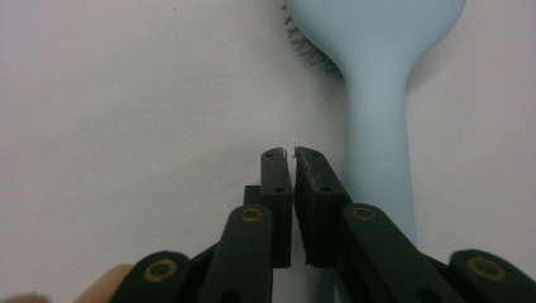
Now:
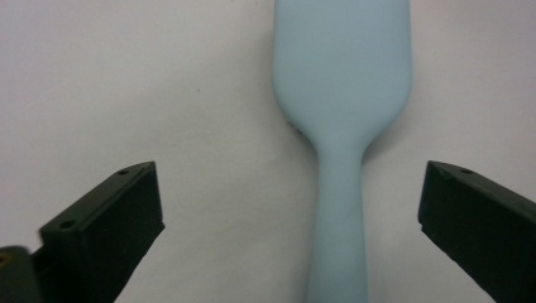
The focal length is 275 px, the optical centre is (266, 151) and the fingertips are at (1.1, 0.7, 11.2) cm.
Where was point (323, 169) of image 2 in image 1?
[357, 100]
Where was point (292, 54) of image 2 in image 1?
out of view
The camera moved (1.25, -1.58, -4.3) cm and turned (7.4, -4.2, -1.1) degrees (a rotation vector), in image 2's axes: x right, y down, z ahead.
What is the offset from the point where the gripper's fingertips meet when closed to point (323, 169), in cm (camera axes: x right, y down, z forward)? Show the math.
Same point in image 1: (357, 100)
Lens distortion: small
Corrected for the turn = (357, 100) rotated by (-7.4, 4.2, 1.1) degrees = (379, 137)
Shift in x = 379 - 323 = 56 px
Pixels from centre = 379 - 266 = 113 px
Depth = (focal length * move right - pixels from centre * move ahead) / shift = (275 * 1.25 - 113 * (-4.3)) / 56 = (343.75 - (-485.9)) / 56 = 829.65 / 56 = 14.8 cm
Right of the camera = (x - centre x) * depth / focal length = (323 - 266) * 14.8 / 275 = 3.1 cm
Down from the camera = (y - centre y) * depth / focal length = (169 - 151) * 14.8 / 275 = 1.0 cm
Offset = (right, down, depth) - fingertips = (3.1, 1.0, 14.8) - (1.1, 0.7, 11.2) = (2.0, 0.3, 3.6) cm
Between the fingers? no
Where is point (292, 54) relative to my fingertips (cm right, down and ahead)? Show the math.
Same point in image 1: out of view, so can't triangulate
Depth ≈ 14.7 cm
Right of the camera = (x - centre x) * depth / focal length = (292 - 266) * 14.7 / 275 = 1.4 cm
Down from the camera = (y - centre y) * depth / focal length = (54 - 151) * 14.7 / 275 = -5.2 cm
Offset = (right, down, depth) - fingertips = (1.4, -5.2, 14.7) - (1.1, 0.7, 11.2) = (0.3, -5.9, 3.5) cm
Between the fingers? no
